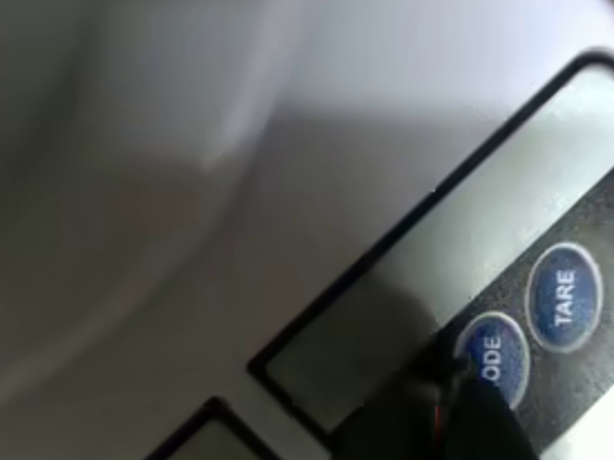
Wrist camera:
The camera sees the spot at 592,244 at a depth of 99 millimeters.
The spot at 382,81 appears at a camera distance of 100 millimeters.
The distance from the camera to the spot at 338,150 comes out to 102 millimeters.
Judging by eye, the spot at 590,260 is 99 millimeters from the camera.
